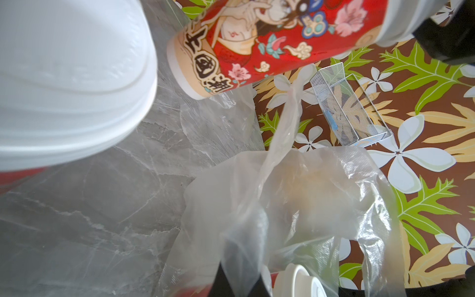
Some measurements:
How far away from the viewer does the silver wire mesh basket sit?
Estimated at 25 inches.
